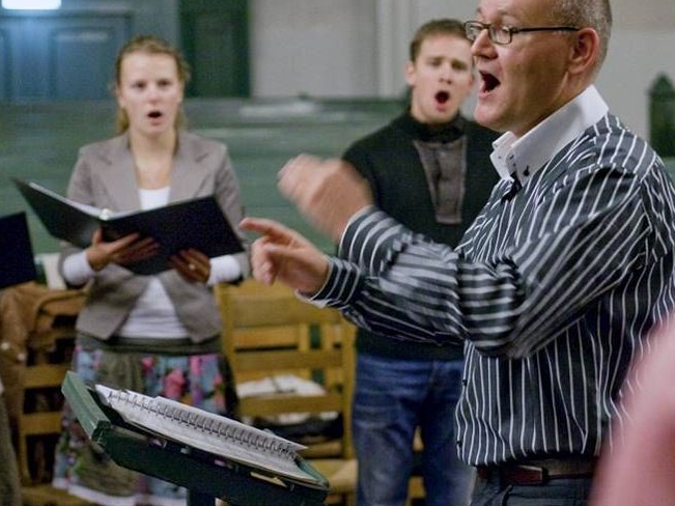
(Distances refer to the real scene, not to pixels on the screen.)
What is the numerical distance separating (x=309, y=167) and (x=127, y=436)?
479 mm

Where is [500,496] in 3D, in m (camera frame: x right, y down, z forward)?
(0.25, 0.37, 2.26)

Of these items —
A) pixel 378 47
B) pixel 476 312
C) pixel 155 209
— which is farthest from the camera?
pixel 378 47

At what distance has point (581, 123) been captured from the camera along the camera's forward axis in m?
2.31

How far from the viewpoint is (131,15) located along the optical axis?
9810 mm

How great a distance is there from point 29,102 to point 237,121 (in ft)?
4.08

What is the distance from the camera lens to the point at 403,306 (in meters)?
2.16

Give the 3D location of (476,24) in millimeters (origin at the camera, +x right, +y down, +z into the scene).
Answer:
(225, -370, 2400)

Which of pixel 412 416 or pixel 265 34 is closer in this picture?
pixel 412 416

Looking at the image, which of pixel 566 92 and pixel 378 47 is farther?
pixel 378 47

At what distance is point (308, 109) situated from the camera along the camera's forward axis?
8.51m

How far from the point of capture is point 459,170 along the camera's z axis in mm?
3923

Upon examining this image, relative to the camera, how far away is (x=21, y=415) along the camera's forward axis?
14.4 ft

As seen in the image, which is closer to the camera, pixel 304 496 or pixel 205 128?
pixel 304 496

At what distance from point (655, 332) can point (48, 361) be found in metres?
2.67

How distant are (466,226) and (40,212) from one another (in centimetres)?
109

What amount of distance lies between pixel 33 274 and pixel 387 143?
0.99m

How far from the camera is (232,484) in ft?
7.22

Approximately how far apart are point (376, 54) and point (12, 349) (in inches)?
243

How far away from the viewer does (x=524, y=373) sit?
2.21 meters

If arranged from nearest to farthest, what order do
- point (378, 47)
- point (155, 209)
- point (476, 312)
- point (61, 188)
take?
point (476, 312) → point (155, 209) → point (61, 188) → point (378, 47)

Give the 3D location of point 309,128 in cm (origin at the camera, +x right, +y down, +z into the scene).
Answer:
(-15, -67, 793)

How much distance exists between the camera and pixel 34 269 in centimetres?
366
